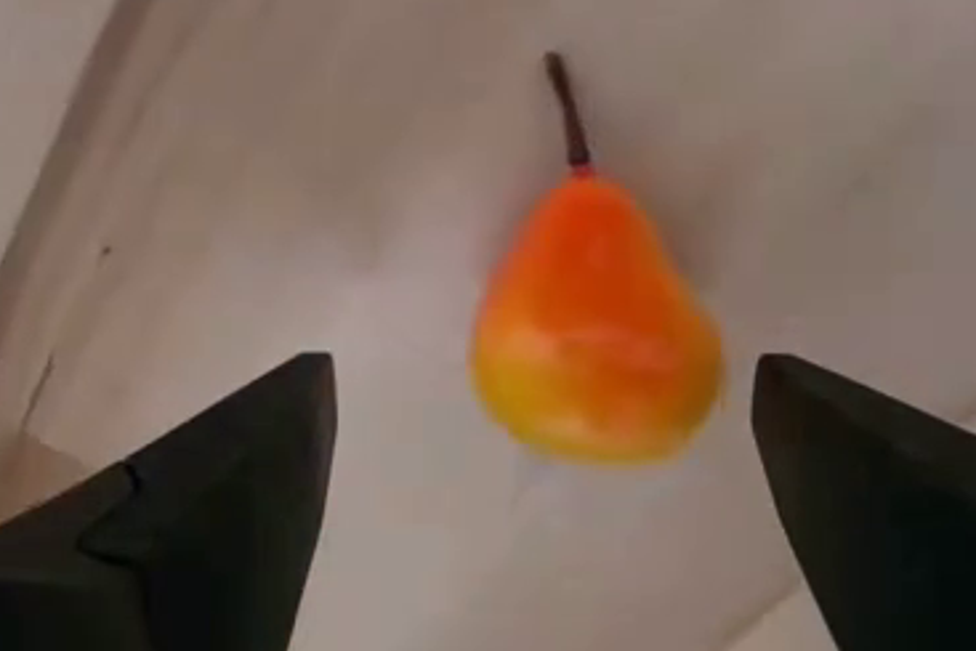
### how far to strafe and how far to raise or lower to aim at the small orange-red pear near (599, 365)
Measure in cm.
right: 0.4 centimetres / up: 1.1 centimetres

### What's the camera depth reading for the small orange-red pear (cm)?
9.5 centimetres

